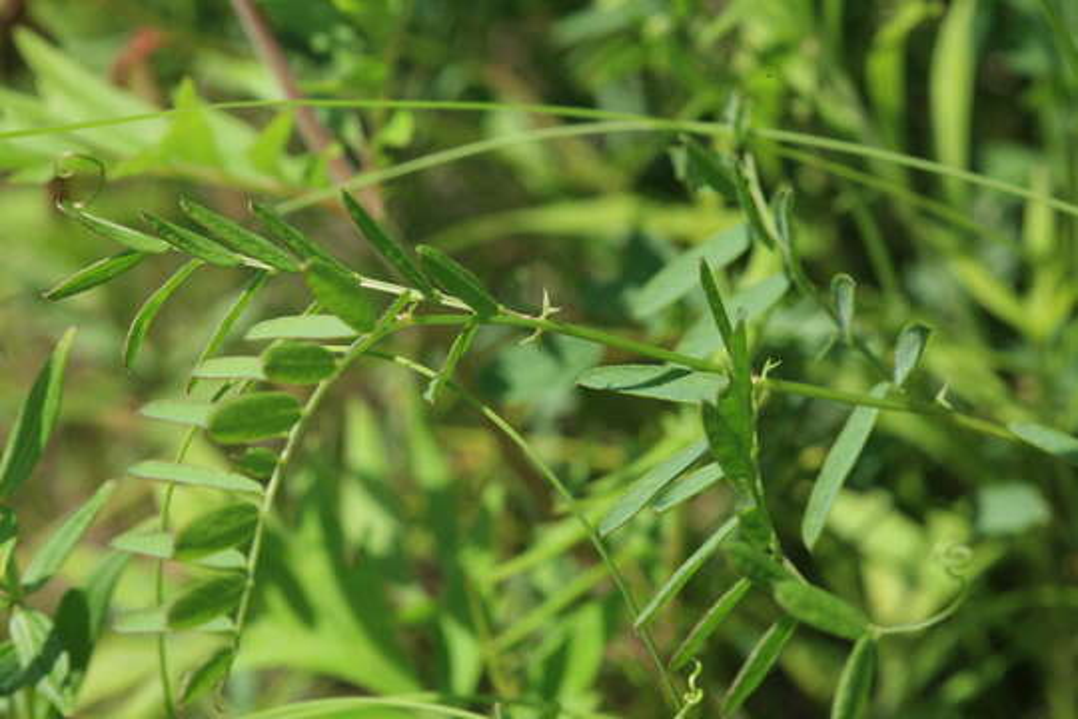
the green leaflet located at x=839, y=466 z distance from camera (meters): 0.262
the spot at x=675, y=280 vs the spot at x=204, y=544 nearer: spot at x=204, y=544
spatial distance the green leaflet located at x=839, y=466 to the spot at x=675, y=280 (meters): 0.056
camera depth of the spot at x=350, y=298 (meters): 0.243
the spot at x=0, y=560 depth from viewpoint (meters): 0.268
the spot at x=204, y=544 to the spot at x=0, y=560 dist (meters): 0.033
